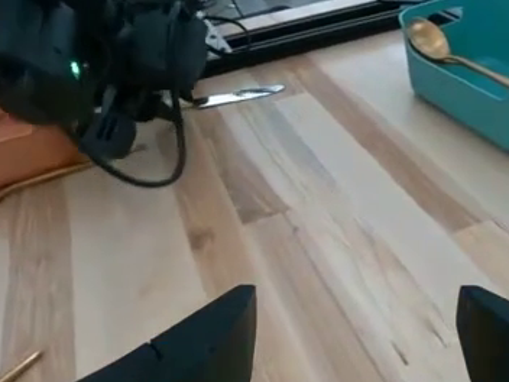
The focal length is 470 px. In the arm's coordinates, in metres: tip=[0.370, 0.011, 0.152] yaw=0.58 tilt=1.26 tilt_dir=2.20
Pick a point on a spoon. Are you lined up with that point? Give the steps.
Spoon: at (427, 35)
Spot straight below the gripper: below the image
Gap right in the image ≈ 0.087 m
Gap up in the image ≈ 0.412 m
Image right, in the arm's axes = (cos(yaw), sin(yaw)) = (cos(0.58), sin(0.58)) = (0.836, 0.548)
Image up, in the arm's axes = (-sin(yaw), cos(yaw)) = (-0.548, 0.836)
Move = gap right × image right + gap up × image up = 0.087 × (0.836, 0.548) + 0.412 × (-0.548, 0.836) = (-0.153, 0.392) m
Goal = tip + move = (0.370, 0.011) + (-0.153, 0.392) = (0.217, 0.403) m
Length of the move = √((-0.153)² + 0.392²) = 0.421 m
Lined up (within 0.02 m)? 0.421 ≥ 0.02, so no
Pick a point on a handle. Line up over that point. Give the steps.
Handle: at (490, 75)
Spot straight below the gripper: below the image
Gap right in the image ≈ 0.143 m
Gap up in the image ≈ 0.373 m
Image right, in the arm's axes = (cos(yaw), sin(yaw)) = (cos(0.58), sin(0.58)) = (0.836, 0.548)
Image up, in the arm's axes = (-sin(yaw), cos(yaw)) = (-0.548, 0.836)
Move = gap right × image right + gap up × image up = 0.143 × (0.836, 0.548) + 0.373 × (-0.548, 0.836) = (-0.085, 0.390) m
Goal = tip + move = (0.370, 0.011) + (-0.085, 0.390) = (0.285, 0.401) m
Length of the move = √((-0.085)² + 0.390²) = 0.399 m
Lined up already (within 0.02 m)? 0.399 ≥ 0.02, so no
